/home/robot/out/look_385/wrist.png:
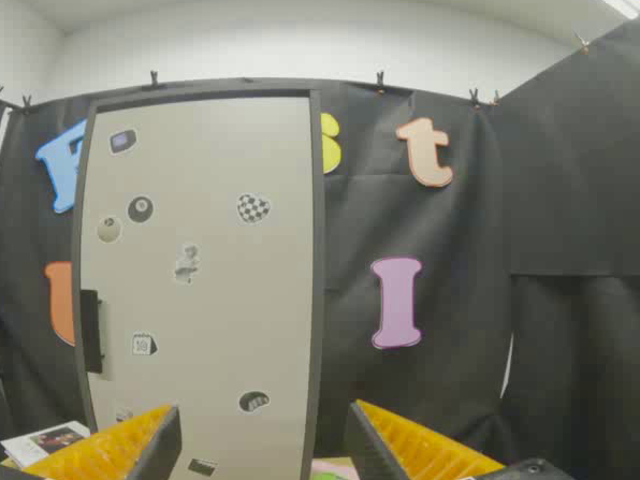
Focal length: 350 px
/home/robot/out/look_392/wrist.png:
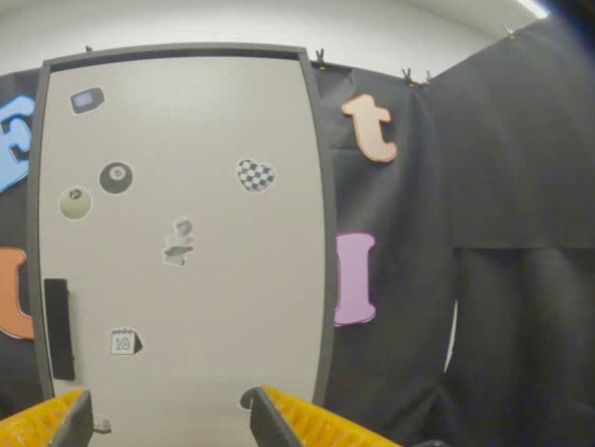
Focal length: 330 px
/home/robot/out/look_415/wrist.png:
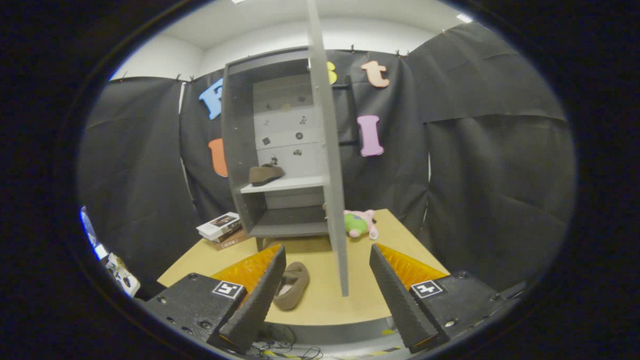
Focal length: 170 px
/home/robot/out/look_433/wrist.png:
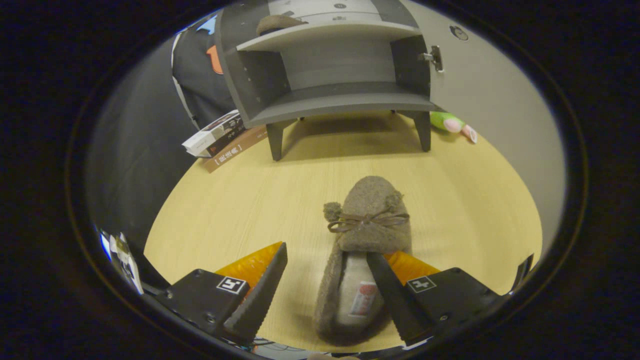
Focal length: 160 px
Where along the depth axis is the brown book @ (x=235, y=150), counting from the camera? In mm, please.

About 406 mm

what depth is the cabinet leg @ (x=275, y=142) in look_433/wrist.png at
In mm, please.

About 307 mm

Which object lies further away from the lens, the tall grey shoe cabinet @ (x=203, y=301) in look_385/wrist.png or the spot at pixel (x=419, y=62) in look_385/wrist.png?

The spot at pixel (x=419, y=62) in look_385/wrist.png

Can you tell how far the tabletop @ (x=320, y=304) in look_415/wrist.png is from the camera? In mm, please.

About 349 mm

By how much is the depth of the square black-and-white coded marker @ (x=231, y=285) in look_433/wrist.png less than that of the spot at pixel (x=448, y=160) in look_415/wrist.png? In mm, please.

734 mm

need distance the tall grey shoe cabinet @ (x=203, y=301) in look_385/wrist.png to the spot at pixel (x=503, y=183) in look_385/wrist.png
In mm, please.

About 1043 mm

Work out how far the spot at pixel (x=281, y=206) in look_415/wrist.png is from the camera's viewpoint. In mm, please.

About 877 mm

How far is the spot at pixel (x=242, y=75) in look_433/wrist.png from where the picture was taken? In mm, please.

About 191 mm

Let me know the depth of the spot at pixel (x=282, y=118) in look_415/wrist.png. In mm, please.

About 796 mm

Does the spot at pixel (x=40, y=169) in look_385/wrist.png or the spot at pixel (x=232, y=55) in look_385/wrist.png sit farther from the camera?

The spot at pixel (x=232, y=55) in look_385/wrist.png

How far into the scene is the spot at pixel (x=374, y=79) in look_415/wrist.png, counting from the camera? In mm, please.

About 914 mm

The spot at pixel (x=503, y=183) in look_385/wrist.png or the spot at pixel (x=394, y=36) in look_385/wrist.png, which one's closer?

The spot at pixel (x=503, y=183) in look_385/wrist.png

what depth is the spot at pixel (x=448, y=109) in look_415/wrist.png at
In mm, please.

About 669 mm

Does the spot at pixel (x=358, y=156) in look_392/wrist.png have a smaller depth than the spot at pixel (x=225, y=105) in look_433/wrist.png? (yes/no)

No

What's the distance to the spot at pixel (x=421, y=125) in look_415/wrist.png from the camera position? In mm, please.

About 952 mm

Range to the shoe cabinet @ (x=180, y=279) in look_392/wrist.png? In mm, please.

About 405 mm

